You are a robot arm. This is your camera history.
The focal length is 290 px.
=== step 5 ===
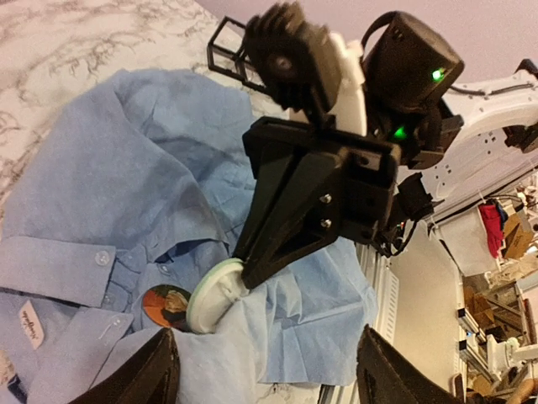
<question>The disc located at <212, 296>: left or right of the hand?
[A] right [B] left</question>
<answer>[B]</answer>
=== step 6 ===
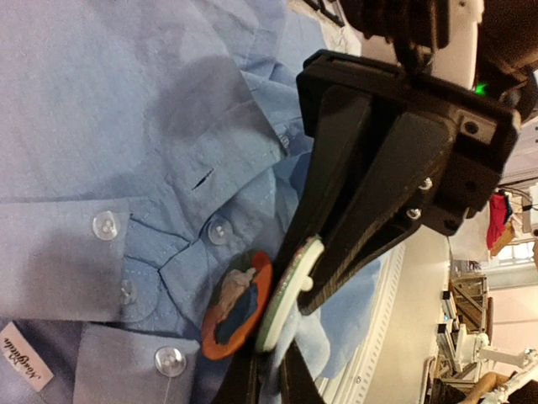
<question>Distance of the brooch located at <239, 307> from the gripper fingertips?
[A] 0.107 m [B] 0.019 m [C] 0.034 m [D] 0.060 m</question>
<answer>[B]</answer>
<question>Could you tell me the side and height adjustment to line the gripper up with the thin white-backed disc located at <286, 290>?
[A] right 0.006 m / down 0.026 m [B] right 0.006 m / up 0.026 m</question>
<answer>[B]</answer>
